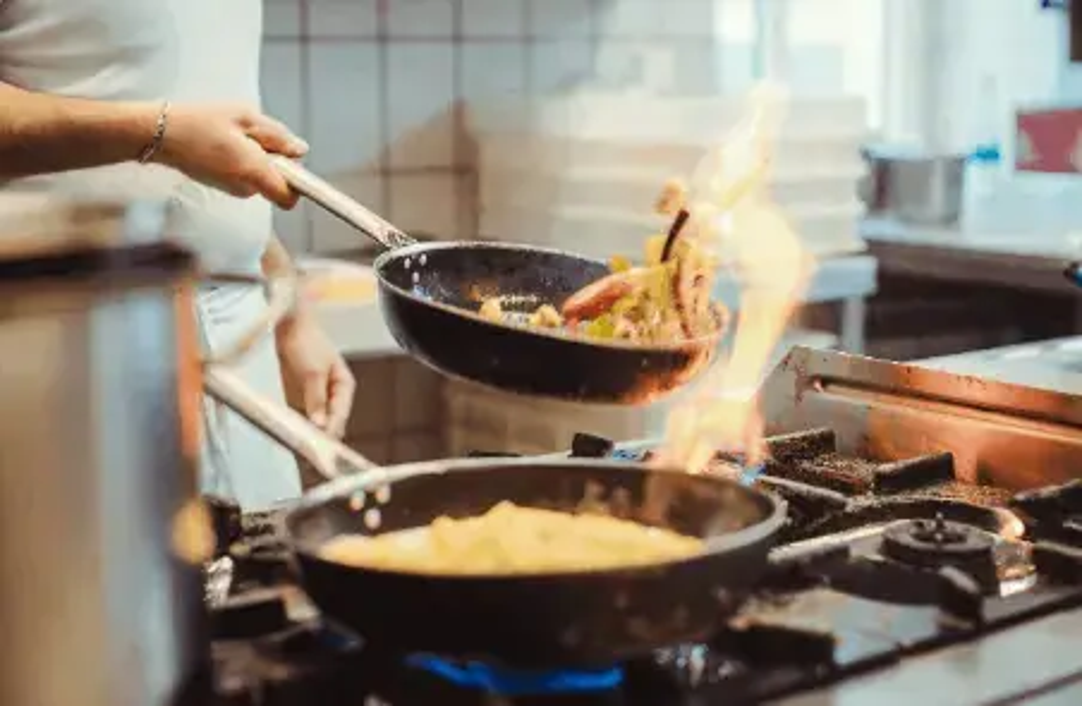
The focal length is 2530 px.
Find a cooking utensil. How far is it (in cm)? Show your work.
Position in the image: (525, 597)
Endpoints: (286, 520), (755, 582)
Apparent size = √((755 - 286)² + (582 - 520)²) = 473 px
True size ≈ 27.5 cm
Distance = focal length × true size / apparent size = 2530 × 27.5 / 473 = 147.1 cm
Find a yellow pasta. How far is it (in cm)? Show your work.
Position in the image: (513, 546)
Endpoints: (321, 551), (700, 542)
Apparent size = √((700 - 321)² + (551 - 542)²) = 379 px
True size ≈ 23.2 cm
Distance = focal length × true size / apparent size = 2530 × 23.2 / 379 = 154.9 cm
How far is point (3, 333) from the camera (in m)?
1.371
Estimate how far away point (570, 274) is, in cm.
198.8
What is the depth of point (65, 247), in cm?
139.6
